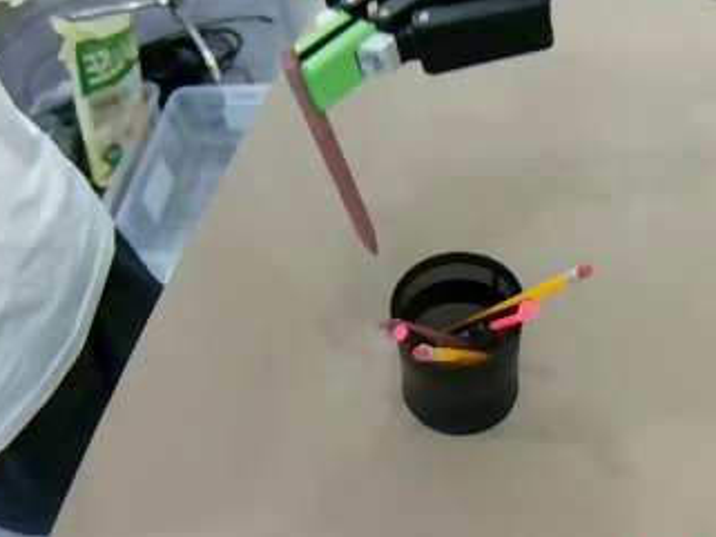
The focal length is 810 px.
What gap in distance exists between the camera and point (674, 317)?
578 millimetres

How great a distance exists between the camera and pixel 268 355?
60.1 cm

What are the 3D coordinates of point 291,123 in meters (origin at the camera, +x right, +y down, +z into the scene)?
(-0.062, -0.135, 0.745)

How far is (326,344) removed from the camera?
60.0 cm

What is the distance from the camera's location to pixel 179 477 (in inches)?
21.69

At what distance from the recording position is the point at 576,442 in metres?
0.529

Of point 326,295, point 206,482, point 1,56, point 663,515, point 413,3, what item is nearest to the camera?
point 413,3

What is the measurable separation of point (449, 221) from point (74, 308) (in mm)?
376

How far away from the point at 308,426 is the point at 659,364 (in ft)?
0.843

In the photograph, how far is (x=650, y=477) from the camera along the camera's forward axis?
506mm

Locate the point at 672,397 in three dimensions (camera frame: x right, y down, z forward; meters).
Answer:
(0.223, 0.088, 0.539)

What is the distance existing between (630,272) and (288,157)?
0.312m

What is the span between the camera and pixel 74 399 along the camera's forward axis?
0.807 m

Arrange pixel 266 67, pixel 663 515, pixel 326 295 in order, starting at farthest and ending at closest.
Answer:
1. pixel 266 67
2. pixel 326 295
3. pixel 663 515

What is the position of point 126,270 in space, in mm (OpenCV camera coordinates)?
(-262, -1, 892)

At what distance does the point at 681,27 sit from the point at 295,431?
0.571 meters

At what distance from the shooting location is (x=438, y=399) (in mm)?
513

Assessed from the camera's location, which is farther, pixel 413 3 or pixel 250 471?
pixel 250 471

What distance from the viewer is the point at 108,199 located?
1.827 metres

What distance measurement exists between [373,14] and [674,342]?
0.354m

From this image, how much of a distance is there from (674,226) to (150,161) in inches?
60.51

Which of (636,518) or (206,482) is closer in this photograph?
(636,518)
